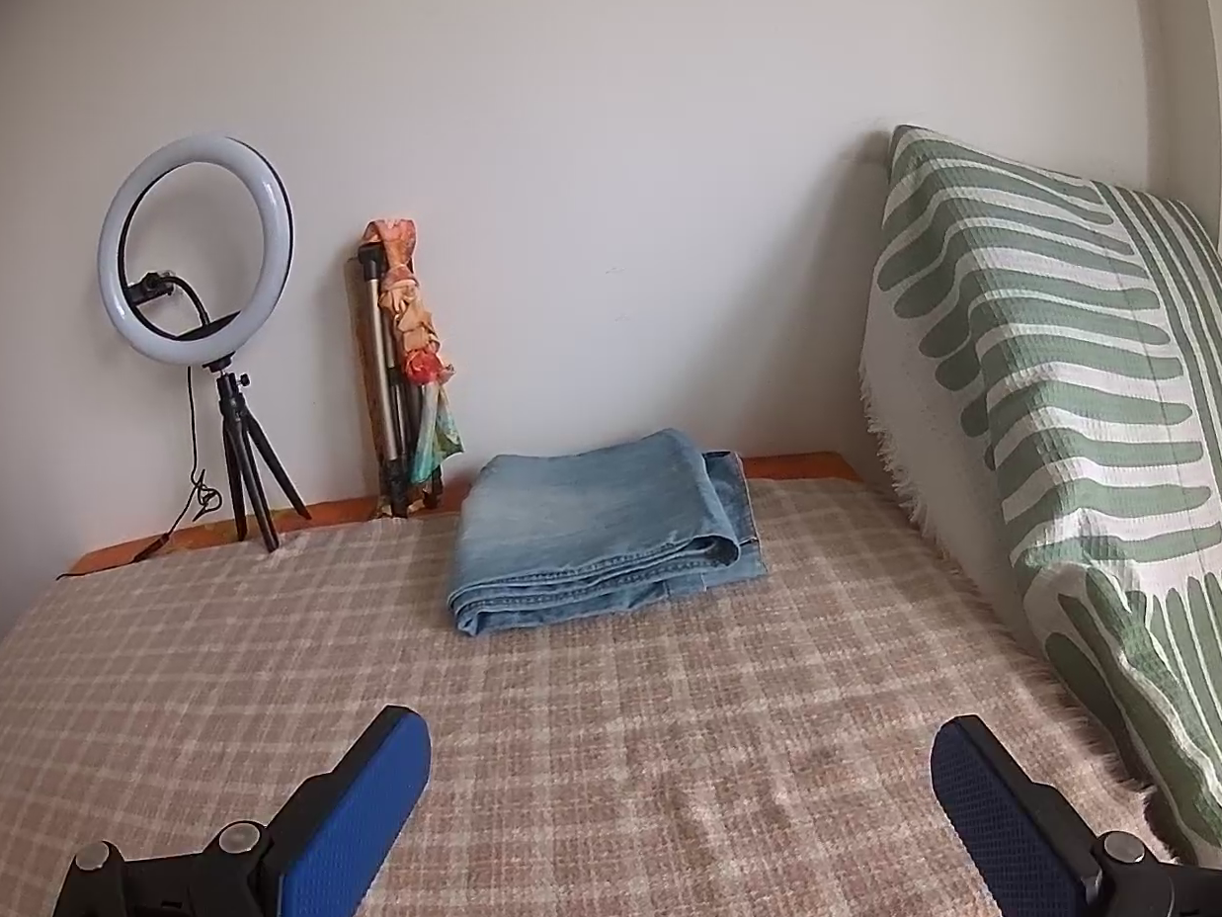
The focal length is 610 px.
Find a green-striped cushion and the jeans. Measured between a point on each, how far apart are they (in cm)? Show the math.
Green-striped cushion: pixel (1096, 442), depth ≈ 45.7 cm
Jeans: pixel (597, 531), depth ≈ 51.8 cm
Offset across the image ≈ 45.6 cm
Depth offset = 51.8 - 45.7 = 6.1 cm
Total distance = √(offset across the image² + depth offset²) = √(45.6² + 6.1²) = 46.0 cm
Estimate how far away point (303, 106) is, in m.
0.444
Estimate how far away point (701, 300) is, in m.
0.650
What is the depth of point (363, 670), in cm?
41.9
